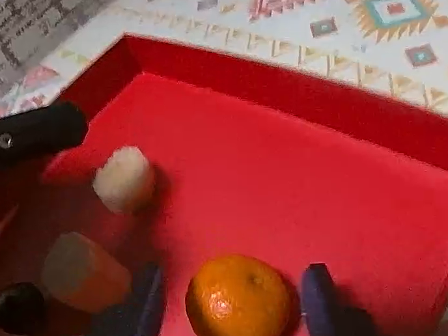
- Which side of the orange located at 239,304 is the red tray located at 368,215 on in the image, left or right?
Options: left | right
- right
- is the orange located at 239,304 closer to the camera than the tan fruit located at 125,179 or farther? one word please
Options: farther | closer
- closer
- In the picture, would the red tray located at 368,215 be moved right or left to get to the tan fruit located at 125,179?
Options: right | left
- left
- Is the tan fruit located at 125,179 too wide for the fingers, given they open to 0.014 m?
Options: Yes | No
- Yes
